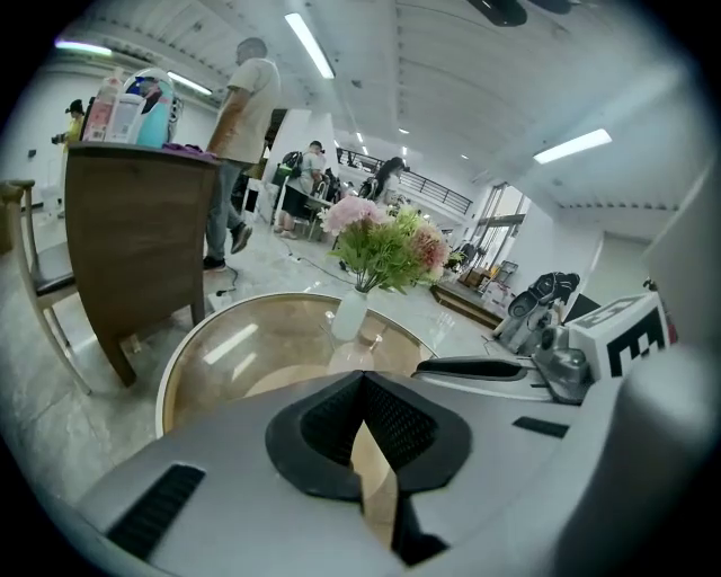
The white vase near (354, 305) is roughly 6.0 cm across.
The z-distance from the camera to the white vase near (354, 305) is 34.6 cm.
